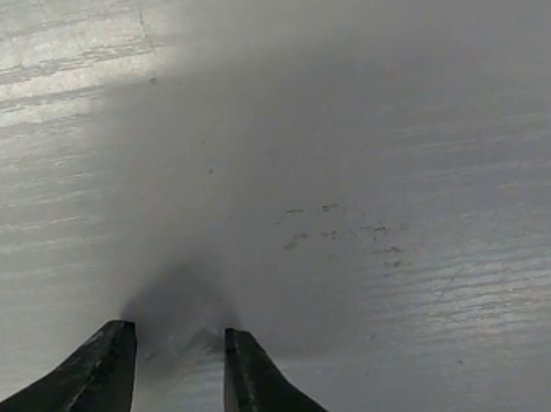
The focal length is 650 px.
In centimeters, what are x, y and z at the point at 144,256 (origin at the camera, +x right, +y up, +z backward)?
(-2.9, -1.1, -14.2)

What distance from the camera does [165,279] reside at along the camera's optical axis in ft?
0.472

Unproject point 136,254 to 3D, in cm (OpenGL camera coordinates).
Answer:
(-3.1, -1.1, -14.2)

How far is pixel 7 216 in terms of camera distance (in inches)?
5.39

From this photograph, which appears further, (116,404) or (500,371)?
(500,371)

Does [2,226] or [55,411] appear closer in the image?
[55,411]

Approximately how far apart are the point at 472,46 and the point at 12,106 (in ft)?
0.305

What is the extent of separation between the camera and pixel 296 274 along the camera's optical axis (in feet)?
0.479

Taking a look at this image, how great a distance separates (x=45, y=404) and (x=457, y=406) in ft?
0.347

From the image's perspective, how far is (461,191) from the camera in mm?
143

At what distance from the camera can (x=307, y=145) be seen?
13.8cm

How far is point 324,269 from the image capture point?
146 mm

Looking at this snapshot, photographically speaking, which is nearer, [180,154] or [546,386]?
[180,154]

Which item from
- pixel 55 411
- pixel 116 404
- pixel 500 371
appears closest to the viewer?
pixel 55 411

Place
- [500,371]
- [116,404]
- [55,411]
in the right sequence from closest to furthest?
[55,411]
[116,404]
[500,371]

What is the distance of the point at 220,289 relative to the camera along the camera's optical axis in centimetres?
14.6

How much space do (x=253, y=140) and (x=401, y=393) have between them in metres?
0.071

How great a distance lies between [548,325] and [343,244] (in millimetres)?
52

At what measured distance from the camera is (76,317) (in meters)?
0.145

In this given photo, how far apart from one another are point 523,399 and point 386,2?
98 millimetres

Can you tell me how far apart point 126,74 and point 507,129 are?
0.257 ft

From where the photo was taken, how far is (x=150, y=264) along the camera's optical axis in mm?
143

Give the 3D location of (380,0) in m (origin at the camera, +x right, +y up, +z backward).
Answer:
(0.020, 0.039, -0.131)
